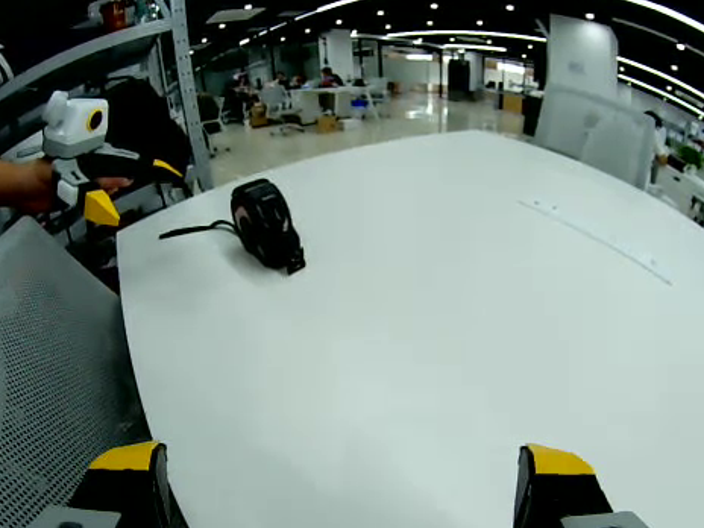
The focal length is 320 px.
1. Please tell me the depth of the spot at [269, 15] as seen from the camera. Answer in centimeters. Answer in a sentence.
The range from the camera to the spot at [269, 15] is 447.2 cm.
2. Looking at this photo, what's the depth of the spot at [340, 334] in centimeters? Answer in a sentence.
The distance between the lens and the spot at [340, 334] is 25.7 cm.
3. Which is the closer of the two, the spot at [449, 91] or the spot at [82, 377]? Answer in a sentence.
Of the spot at [449, 91] and the spot at [82, 377], the one in front from the camera's view is the spot at [82, 377].
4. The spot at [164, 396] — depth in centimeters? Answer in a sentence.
The z-distance from the camera to the spot at [164, 396] is 20.9 cm.
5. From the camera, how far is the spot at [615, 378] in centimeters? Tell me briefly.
The spot at [615, 378] sits 18.2 cm from the camera.
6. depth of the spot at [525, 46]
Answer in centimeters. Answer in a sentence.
Measured from the camera, the spot at [525, 46] is 420.3 cm away.
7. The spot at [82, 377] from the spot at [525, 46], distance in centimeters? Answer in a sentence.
A straight line from the spot at [82, 377] to the spot at [525, 46] would be 665.2 cm long.
